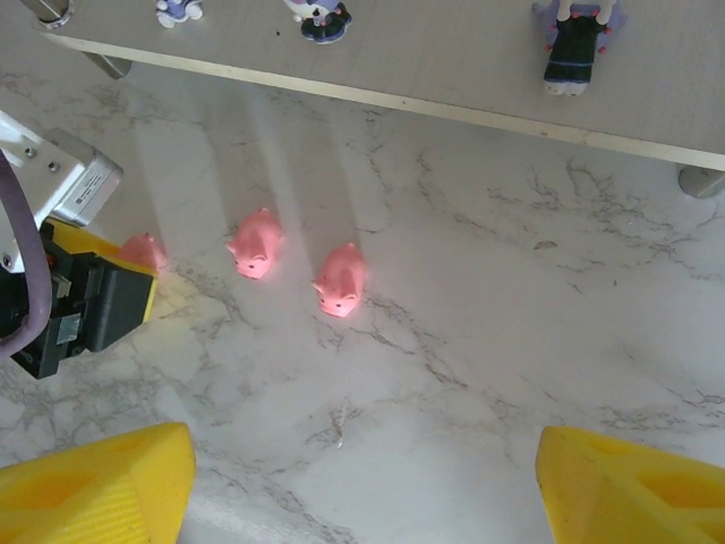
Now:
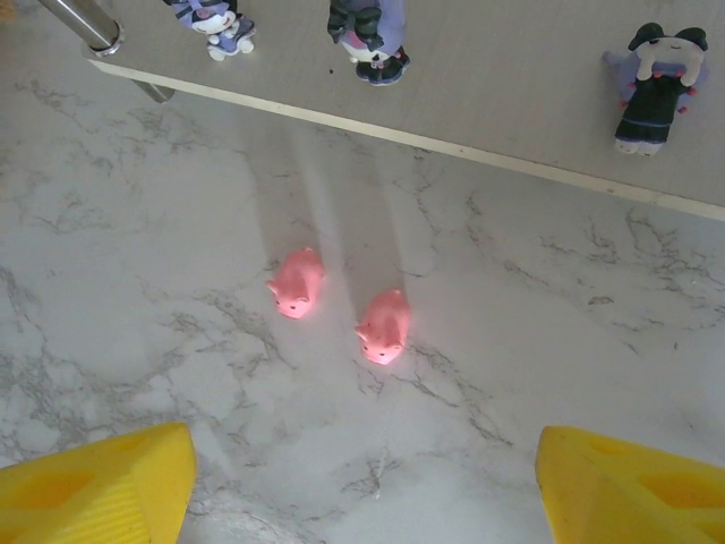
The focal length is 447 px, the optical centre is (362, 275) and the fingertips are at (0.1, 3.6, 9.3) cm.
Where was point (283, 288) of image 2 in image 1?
[241, 247]
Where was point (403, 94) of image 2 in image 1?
[347, 51]
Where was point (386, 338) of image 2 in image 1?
[341, 289]
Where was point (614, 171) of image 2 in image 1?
[544, 113]
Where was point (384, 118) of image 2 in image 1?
[329, 75]
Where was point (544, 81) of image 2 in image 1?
[478, 33]
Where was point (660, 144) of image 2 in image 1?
[585, 84]
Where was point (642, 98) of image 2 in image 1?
[565, 38]
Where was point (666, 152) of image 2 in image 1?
[591, 91]
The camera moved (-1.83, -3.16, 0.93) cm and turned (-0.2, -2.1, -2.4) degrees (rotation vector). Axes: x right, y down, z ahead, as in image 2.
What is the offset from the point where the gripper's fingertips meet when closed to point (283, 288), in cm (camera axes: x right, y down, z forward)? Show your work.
In image 1: (241, 247)
Lens distortion: small
Corrected for the turn = (241, 247) rotated by (0.2, 2.1, 2.4) degrees = (260, 241)
Parallax in y = 241 − 288 = -47 px
Pixels from centre = 241 − 275 = -34 px
Depth = (focal length × move down − pixels from centre × move ahead) / parallax = (447 × (-3.16) − (-34) × 0.93) / (-47) = (-1412.52 − (-31.62)) / (-47) = -1380.9 / (-47) = 29.4 cm
Right of the camera = (x − centre x) × depth / focal length = (283 − 362) × 29.4 / 447 = -5.2 cm
Down from the camera = (y − centre y) × depth / focal length = (288 − 275) × 29.4 / 447 = 0.9 cm
Offset = (right, down, depth) − fingertips = (-5.2, 0.9, 29.4) − (0.1, 3.6, 9.3) = (-5.3, -2.7, 20.1) cm
Would the fingertips close on that exact spot? no
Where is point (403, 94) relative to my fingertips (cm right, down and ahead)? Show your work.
In image 1: (347, 51)
Lens distortion: small
Corrected for the turn = (347, 51) rotated by (0.2, 2.1, 2.4) degrees = (373, 49)
Parallax in y = 49 − 94 = -45 px
Pixels from centre = 49 − 275 = -226 px
Depth = (focal length × move down − pixels from centre × move ahead) / parallax = (447 × (-3.16) − (-226) × 0.93) / (-45) = (-1412.52 − (-210.18)) / (-45) = -1202.34 / (-45) = 26.7 cm
Right of the camera = (x − centre x) × depth / focal length = (403 − 362) × 26.7 / 447 = 2.4 cm
Down from the camera = (y − centre y) × depth / focal length = (94 − 275) × 26.7 / 447 = -10.8 cm
Offset = (right, down, depth) − fingertips = (2.4, -10.8, 26.7) − (0.1, 3.6, 9.3) = (2.3, -14.4, 17.4) cm
Would the fingertips close on that exact spot? no
